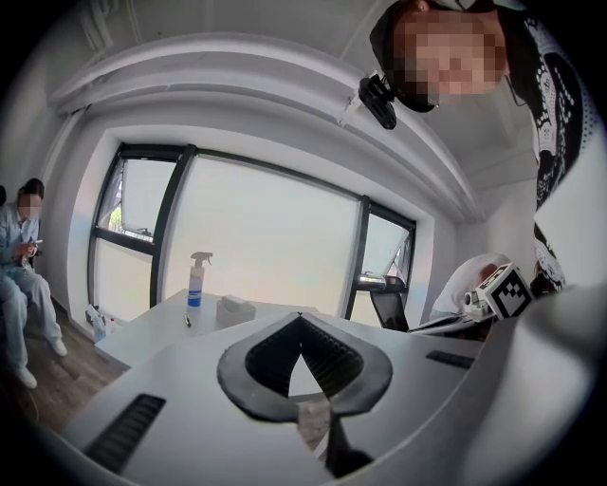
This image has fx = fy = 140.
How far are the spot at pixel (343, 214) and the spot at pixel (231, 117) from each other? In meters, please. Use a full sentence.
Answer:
The spot at pixel (231, 117) lies at a distance from the spot at pixel (343, 214) of about 1.211 m.
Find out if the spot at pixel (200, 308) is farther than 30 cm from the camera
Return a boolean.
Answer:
true
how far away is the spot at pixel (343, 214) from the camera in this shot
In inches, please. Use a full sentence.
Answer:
Measured from the camera, the spot at pixel (343, 214) is 52.0 in away.
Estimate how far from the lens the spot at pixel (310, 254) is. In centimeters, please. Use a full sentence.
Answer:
The range from the camera to the spot at pixel (310, 254) is 121.6 cm.
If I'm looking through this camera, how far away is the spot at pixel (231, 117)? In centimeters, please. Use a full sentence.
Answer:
The spot at pixel (231, 117) sits 73.4 cm from the camera.
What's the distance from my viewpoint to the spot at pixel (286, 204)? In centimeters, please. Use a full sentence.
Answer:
From the viewpoint of this photo, the spot at pixel (286, 204) is 116.8 cm away.
